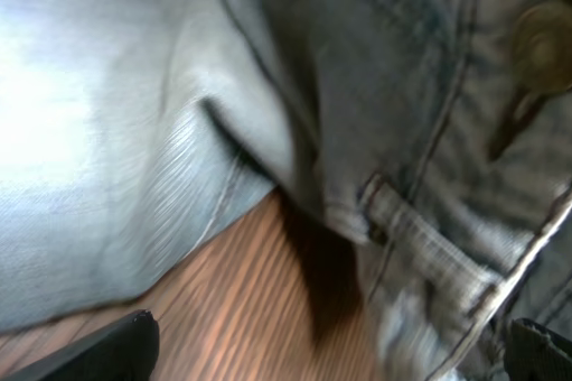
Suppose a camera move to centre the metal button near (553, 34) is too small. Which side of centre will the metal button near (553, 34) still be on, right or left? Format: JSON -> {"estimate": "right"}
If this photo were mirrored left to right, would the metal button near (553, 34) end up on the left half? Format: JSON -> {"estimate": "yes"}
If the metal button near (553, 34) were moved to exactly where the denim near (349, 91) is, would it look bigger in the photo? Format: JSON -> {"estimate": "no"}
